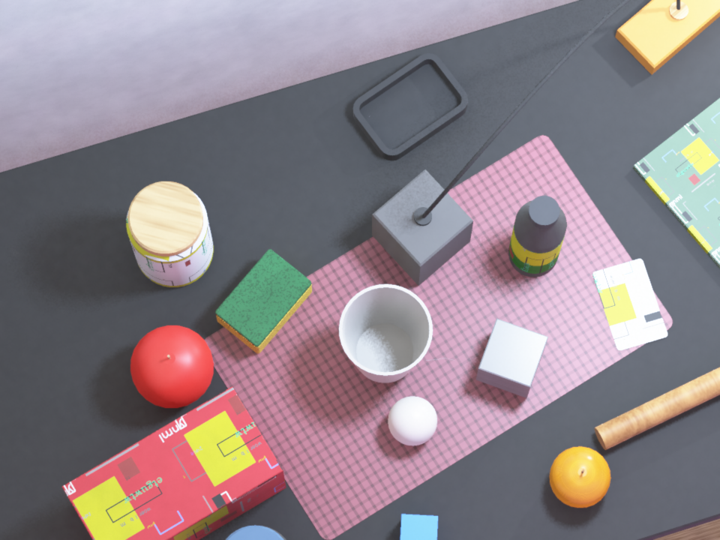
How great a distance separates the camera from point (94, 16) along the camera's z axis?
2648 mm

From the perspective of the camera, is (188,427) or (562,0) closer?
(188,427)

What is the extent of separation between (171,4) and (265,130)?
0.610 feet

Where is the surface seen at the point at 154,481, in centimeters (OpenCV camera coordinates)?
(-19.9, 20.4, 242.2)

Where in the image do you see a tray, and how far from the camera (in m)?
(410, 106), 2.619 m

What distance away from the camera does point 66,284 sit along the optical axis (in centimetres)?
257.3

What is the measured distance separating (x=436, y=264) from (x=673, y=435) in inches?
11.59

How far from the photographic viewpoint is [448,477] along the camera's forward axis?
2.523 m

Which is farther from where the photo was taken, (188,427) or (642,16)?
(642,16)

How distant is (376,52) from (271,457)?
30.00 inches

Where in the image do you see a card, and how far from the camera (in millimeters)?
(630, 304), 2567 millimeters

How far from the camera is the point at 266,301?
2.530 metres

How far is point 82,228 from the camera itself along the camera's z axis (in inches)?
101.92

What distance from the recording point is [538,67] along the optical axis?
263.3 cm

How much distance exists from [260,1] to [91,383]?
48.8 cm

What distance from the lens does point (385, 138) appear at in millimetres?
2610

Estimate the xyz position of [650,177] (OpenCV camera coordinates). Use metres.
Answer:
(0.300, -0.096, 2.592)

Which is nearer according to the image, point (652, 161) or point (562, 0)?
point (652, 161)

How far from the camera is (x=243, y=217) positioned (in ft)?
8.503
